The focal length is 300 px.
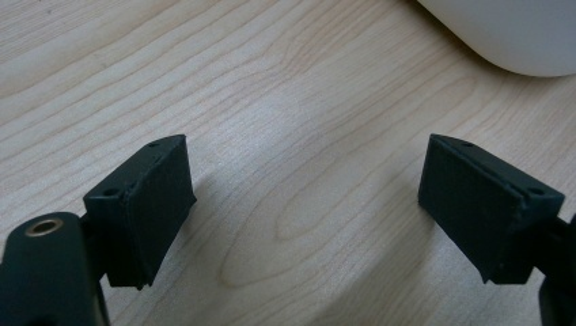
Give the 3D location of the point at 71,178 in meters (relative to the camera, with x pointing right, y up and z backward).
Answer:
(-0.079, -0.006, -0.106)

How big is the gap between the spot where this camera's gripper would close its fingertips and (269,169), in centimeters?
1.4

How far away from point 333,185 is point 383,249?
0.090 feet

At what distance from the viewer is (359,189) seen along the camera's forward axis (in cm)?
10.7

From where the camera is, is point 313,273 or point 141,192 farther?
point 313,273

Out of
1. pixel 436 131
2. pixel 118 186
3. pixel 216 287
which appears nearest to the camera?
pixel 118 186

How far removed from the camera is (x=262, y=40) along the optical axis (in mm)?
133

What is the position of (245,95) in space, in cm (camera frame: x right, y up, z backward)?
(-1.8, 2.8, -12.2)

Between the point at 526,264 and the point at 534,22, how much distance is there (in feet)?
0.290

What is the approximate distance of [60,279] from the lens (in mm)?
50

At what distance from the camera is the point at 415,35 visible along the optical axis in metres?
0.136

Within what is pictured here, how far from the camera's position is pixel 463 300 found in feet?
0.306

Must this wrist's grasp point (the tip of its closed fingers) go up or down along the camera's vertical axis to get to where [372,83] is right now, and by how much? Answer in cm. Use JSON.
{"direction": "up", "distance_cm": 2.9}

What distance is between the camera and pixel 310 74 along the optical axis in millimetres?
127

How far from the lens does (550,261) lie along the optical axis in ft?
0.211

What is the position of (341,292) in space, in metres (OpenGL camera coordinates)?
(0.017, -0.041, -0.094)

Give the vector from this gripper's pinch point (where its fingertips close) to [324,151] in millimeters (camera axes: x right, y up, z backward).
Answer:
(9, 0, -5)

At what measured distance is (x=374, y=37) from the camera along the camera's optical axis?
0.136 m

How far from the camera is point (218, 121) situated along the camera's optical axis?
0.117 m

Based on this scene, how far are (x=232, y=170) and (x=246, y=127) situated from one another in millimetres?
19

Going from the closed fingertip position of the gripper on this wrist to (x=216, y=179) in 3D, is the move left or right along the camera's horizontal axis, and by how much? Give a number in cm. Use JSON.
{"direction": "left", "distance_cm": 3.1}

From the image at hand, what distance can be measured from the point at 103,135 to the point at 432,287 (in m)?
0.130

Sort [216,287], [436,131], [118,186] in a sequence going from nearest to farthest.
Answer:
[118,186] < [216,287] < [436,131]

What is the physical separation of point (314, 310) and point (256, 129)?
0.220 ft

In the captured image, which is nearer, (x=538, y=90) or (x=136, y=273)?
(x=136, y=273)

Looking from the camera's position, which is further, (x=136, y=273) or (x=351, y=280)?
(x=351, y=280)

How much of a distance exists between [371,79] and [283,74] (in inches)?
1.49
